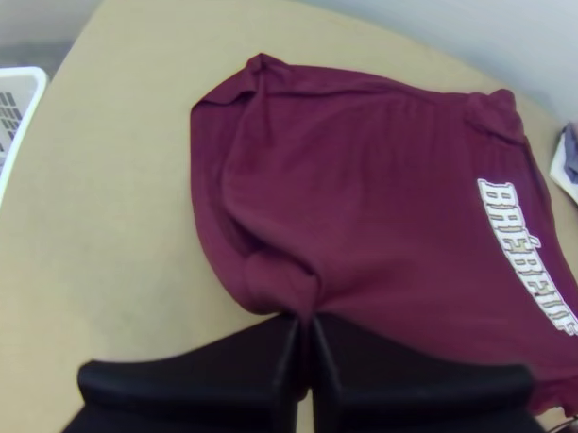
depth of the surface at (76, 90) ... 35 cm
distance camera to the surface at (137, 76) ... 38 cm
the surface at (246, 2) farther than the surface at (277, 92) by ... 6 cm
